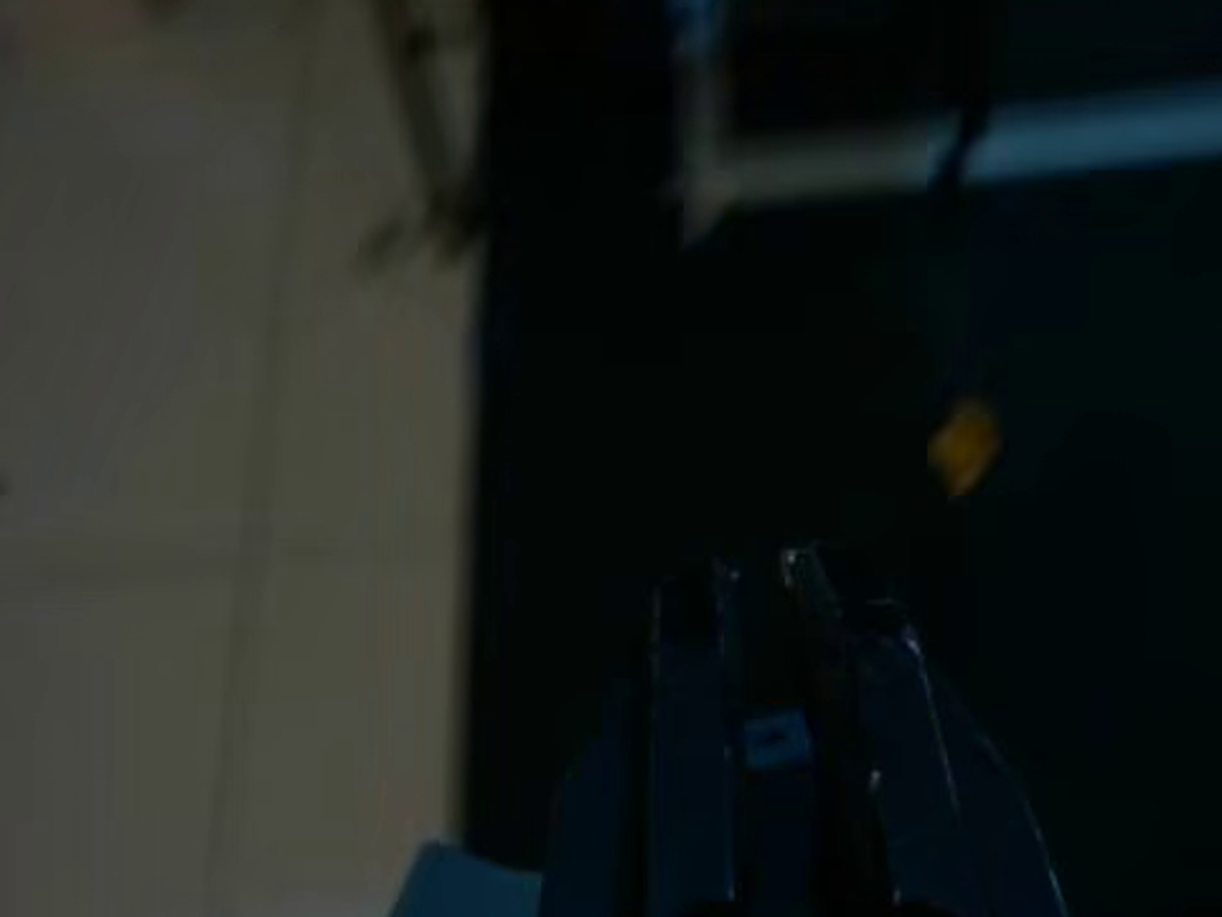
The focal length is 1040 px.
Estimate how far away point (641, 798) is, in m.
0.071
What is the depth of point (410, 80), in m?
0.766
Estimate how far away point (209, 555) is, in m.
0.808
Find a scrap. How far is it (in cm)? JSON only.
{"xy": [961, 443], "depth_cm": 75.1}
